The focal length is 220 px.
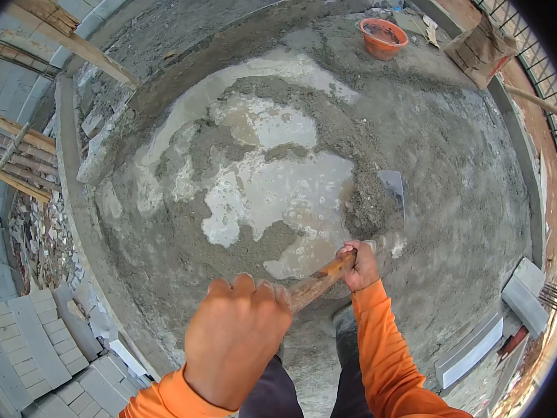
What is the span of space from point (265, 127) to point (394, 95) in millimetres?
746

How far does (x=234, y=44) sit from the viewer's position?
0.831 meters

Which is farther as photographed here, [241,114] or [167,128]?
[167,128]

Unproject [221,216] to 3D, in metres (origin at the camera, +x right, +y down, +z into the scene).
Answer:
(-0.228, 0.029, 0.839)

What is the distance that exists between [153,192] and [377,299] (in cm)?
112.7

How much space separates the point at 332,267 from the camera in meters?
0.335

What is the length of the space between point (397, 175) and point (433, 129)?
0.650m

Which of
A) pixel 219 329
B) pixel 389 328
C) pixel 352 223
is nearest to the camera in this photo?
pixel 219 329

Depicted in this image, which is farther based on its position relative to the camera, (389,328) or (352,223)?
(352,223)

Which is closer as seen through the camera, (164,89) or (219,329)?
(219,329)

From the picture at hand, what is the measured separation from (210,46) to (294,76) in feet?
1.500

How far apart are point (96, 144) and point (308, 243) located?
121.3 cm

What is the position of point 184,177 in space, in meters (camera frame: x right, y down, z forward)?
(-0.405, -0.140, 0.855)

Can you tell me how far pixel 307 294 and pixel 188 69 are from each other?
1098 millimetres

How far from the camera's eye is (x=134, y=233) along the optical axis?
3.410 ft

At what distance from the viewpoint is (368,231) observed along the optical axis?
743mm

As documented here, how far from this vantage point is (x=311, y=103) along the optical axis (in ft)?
2.559

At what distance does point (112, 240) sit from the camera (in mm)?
1030

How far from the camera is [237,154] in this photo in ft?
2.701

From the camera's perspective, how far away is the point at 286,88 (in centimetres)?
82.6

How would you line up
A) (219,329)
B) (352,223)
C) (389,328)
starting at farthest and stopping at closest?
(352,223) → (389,328) → (219,329)

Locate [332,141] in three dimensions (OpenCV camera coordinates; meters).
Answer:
(0.211, -0.257, 0.774)

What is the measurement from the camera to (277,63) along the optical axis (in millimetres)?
962
